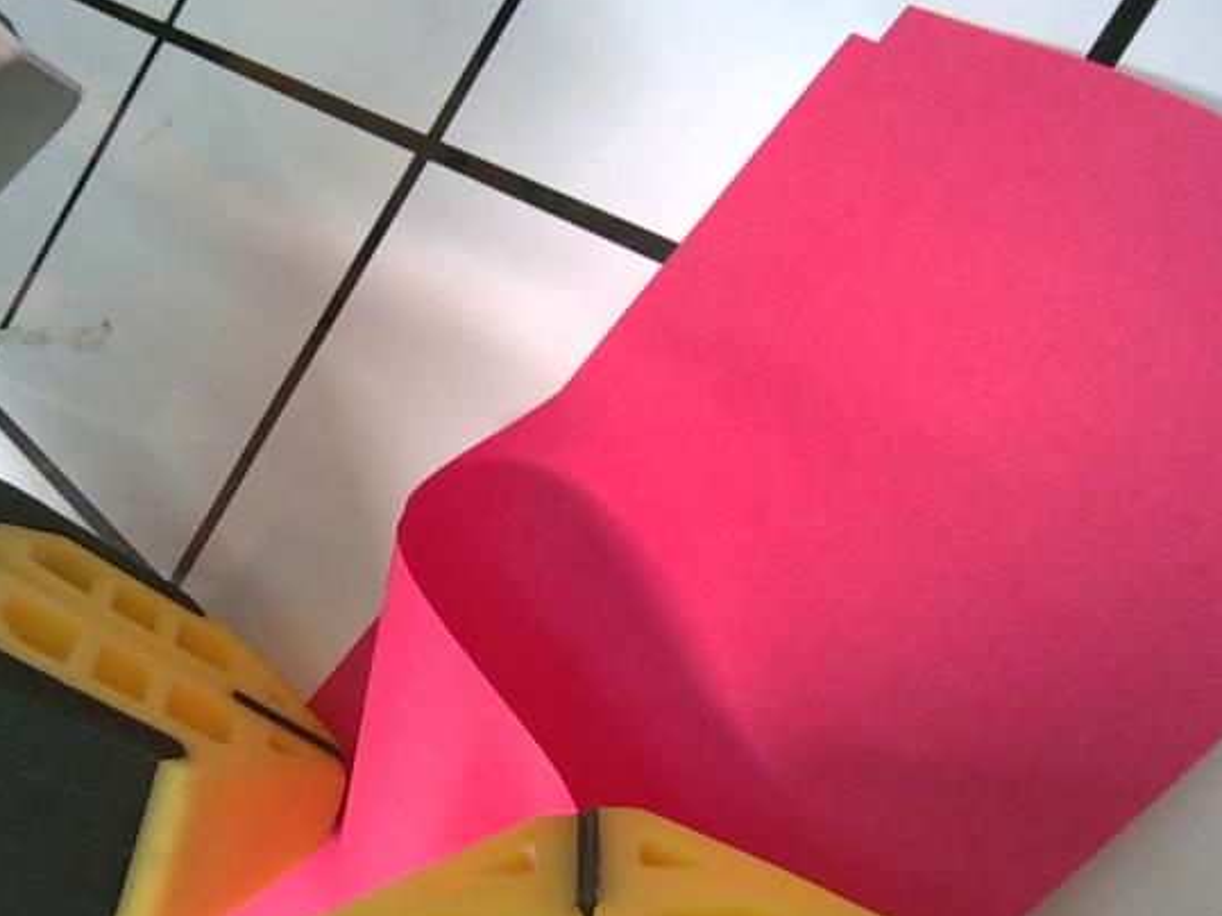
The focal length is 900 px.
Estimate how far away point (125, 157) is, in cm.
21.2
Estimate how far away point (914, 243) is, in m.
0.120
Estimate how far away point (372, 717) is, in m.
0.118
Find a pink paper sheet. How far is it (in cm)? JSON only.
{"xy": [885, 565], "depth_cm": 11.4}
